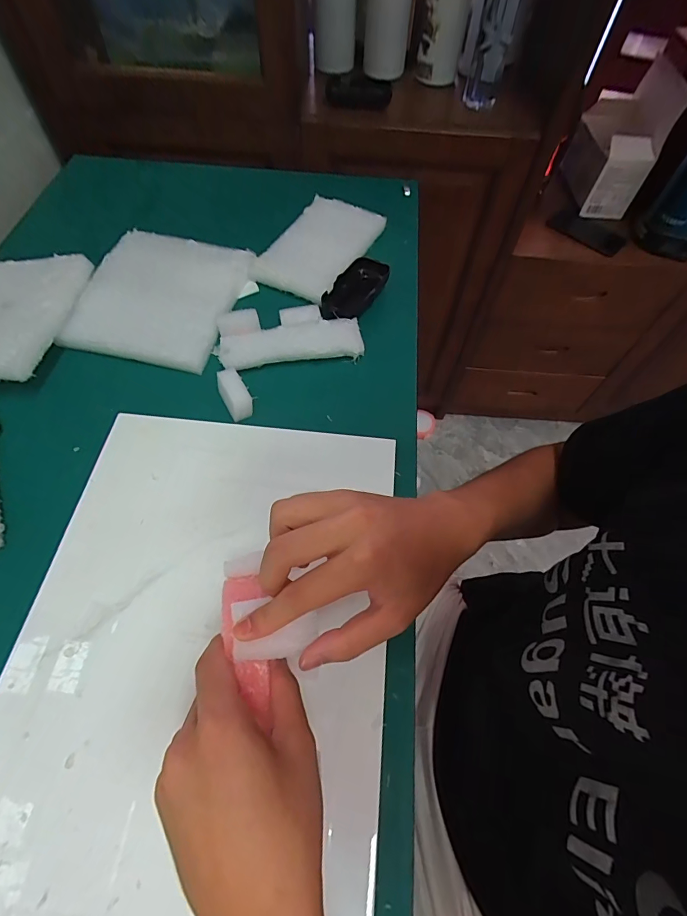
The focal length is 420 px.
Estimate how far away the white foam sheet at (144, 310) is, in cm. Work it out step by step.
Opposite edges: (58, 344), (253, 256)
Physical span ≈ 27.6 cm
Span in the image = sqrt((253 - 58)^2 + (344 - 256)^2) = 214 px
Depth = focal length * physical span / span in the image = 420 * 27.6 / 214 = 54.2 cm
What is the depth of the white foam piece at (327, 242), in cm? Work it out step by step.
Opposite edges: (252, 277), (386, 219)
Physical span ≈ 20.9 cm
Span in the image = sqrt((386 - 252)^2 + (277 - 219)^2) = 146 px
Depth = focal length * physical span / span in the image = 420 * 20.9 / 146 = 60.1 cm
